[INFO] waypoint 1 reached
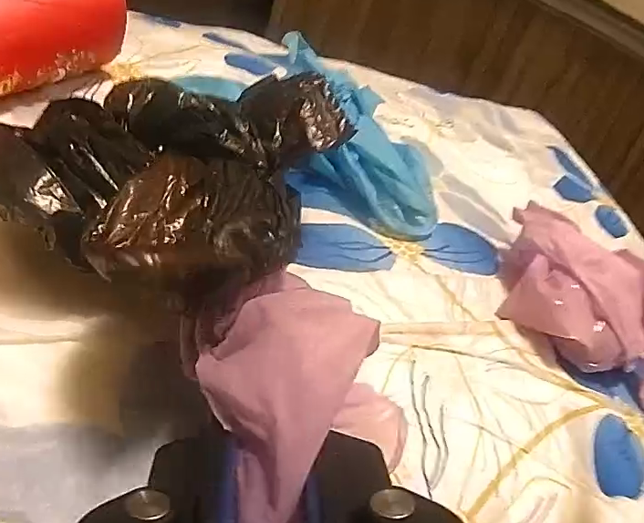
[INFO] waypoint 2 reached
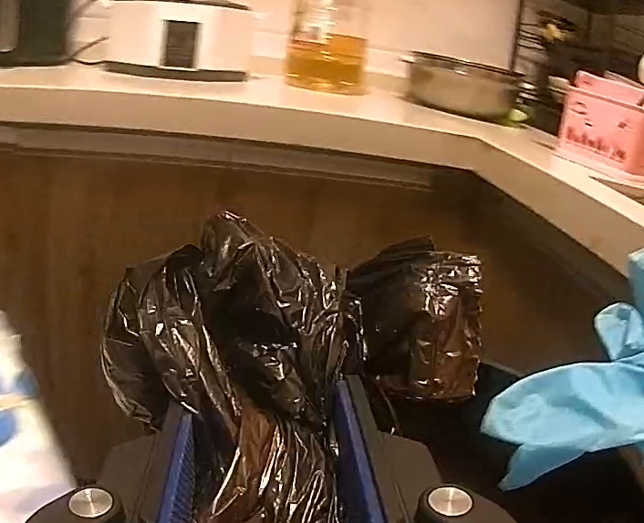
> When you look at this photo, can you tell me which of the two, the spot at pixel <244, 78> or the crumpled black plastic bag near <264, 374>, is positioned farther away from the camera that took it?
the spot at pixel <244, 78>
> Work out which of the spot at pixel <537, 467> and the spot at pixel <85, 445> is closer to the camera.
the spot at pixel <537, 467>
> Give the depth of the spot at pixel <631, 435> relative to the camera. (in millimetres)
140 mm
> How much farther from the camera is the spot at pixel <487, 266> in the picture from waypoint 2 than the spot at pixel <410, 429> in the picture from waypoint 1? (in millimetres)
619 mm
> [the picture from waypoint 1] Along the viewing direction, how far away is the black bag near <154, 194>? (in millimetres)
116 mm
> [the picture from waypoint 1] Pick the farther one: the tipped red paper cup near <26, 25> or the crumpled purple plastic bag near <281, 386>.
the tipped red paper cup
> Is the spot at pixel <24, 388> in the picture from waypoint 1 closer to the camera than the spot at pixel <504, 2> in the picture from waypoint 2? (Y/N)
Y
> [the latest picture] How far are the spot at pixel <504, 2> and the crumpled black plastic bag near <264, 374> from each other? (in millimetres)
1412 mm
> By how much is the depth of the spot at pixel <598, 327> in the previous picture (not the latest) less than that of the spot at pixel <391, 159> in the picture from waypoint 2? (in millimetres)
604 mm
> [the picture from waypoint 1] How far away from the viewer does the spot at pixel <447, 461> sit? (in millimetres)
139 mm
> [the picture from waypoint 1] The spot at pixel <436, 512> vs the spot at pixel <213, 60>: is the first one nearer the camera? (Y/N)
Y
